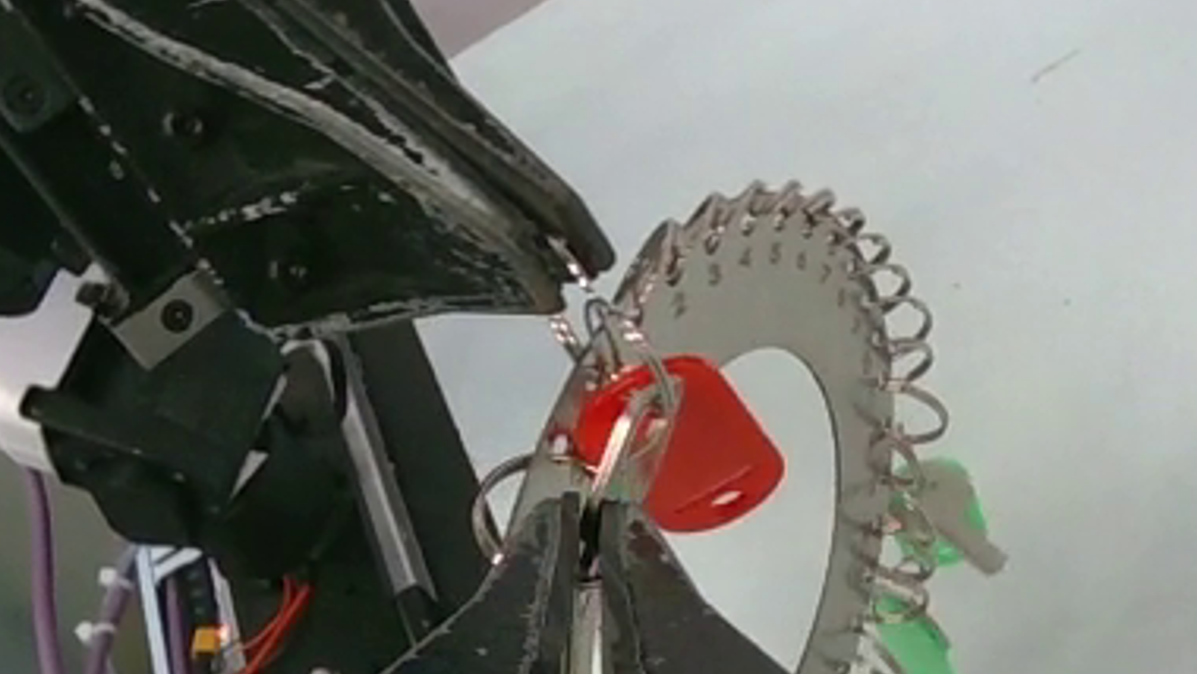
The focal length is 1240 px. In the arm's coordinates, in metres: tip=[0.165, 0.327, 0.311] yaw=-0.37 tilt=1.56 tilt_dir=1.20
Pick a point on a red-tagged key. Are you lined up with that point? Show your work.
Red-tagged key: pixel (722, 464)
Going straight down, the gripper lands at: (599, 536)
Gap right in the image: about 0.009 m
Gap up in the image: about 0.026 m
Image right, in the arm's axes = (cos(yaw), sin(yaw)) = (cos(-0.37), sin(-0.37)) = (0.932, -0.362)
Image up, in the arm's axes = (-sin(yaw), cos(yaw)) = (0.362, 0.932)
Move = gap right * image right + gap up * image up = 0.009 * (0.932, -0.362) + 0.026 * (0.362, 0.932) = (0.018, 0.021) m
Goal = tip + move = (0.165, 0.327) + (0.018, 0.021) = (0.183, 0.348) m
Distance to move = sqrt(0.018^2 + 0.021^2) = 0.028 m
Lined up (within 0.02 m)? 0.028 >= 0.02, so no
